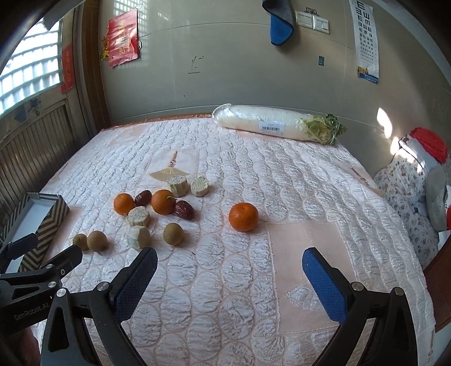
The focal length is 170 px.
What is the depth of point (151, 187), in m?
0.264
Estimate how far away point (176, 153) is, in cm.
34.3
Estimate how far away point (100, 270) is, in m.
0.154
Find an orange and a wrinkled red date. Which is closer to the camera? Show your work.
Orange: at (243, 215), depth: about 18.7 cm
Wrinkled red date: at (143, 198), depth: about 23.0 cm
Depths: 18.7 < 23.0
Answer: orange
